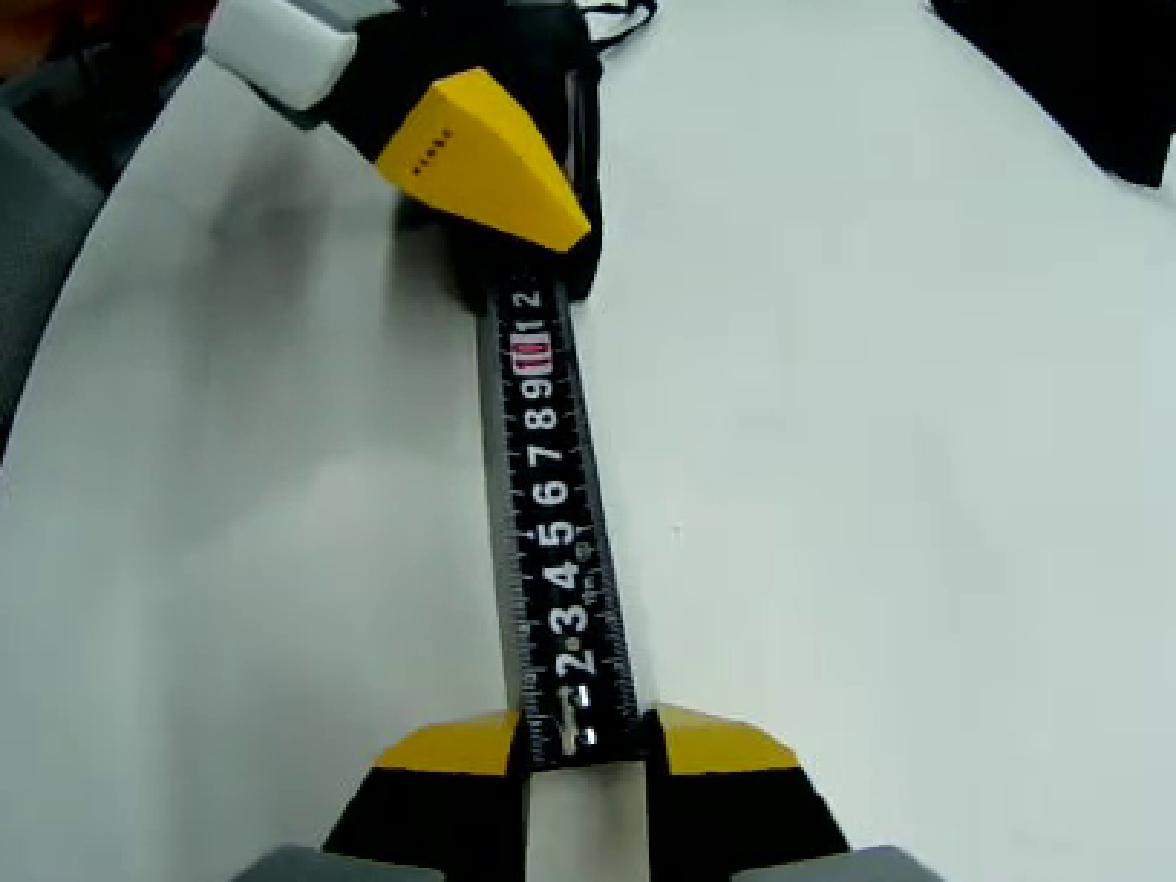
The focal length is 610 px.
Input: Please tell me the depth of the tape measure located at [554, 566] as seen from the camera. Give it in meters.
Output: About 0.125 m.
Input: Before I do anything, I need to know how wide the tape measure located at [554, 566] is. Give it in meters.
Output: About 0.023 m.
